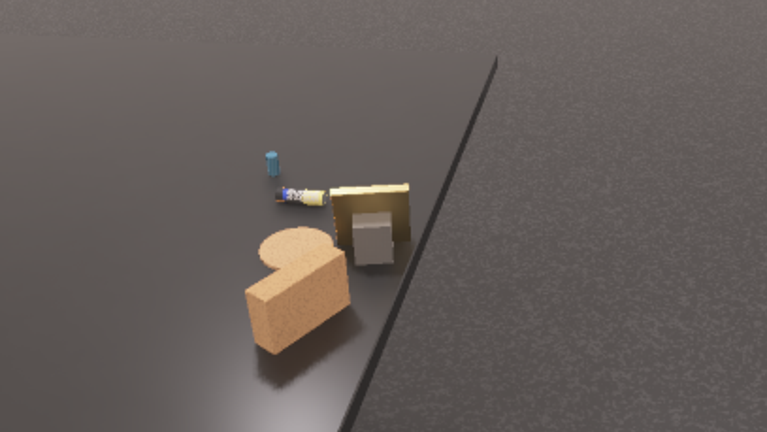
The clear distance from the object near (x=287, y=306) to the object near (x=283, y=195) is 188 mm.
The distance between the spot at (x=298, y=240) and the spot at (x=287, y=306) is 195 mm.
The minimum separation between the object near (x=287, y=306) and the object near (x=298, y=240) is 58 mm.
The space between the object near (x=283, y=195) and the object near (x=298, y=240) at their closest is 55 mm.
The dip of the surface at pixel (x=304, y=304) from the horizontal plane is 90°.
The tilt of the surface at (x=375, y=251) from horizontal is 90°.
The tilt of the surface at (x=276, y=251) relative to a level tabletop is 0°.
